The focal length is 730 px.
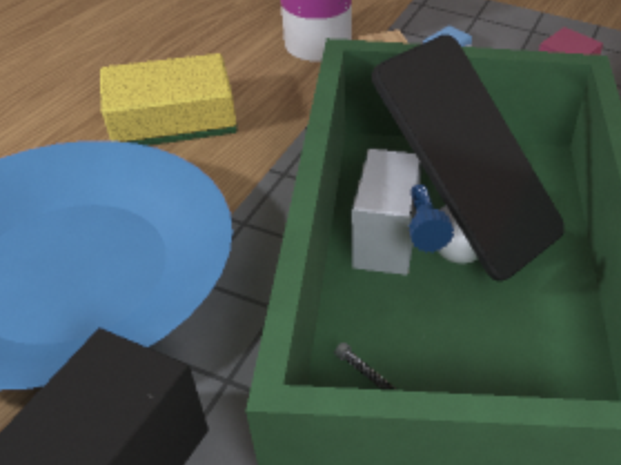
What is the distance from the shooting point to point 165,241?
0.49m

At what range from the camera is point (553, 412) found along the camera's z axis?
30.0 cm

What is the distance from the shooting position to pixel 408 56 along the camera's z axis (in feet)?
1.43

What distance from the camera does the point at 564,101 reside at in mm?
511

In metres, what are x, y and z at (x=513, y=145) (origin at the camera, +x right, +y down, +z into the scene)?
(0.129, -0.055, 0.450)

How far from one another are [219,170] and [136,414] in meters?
0.25

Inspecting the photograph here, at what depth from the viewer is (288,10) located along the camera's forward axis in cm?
62.2

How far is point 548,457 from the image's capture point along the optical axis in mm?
314

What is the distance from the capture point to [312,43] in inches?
24.86

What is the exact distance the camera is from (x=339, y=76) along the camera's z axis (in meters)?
0.49

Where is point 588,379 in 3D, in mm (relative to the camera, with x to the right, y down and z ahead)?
(157, 83, 392)

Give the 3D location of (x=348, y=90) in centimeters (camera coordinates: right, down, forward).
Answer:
(2.9, -10.3, 53.3)

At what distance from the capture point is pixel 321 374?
40.7 cm
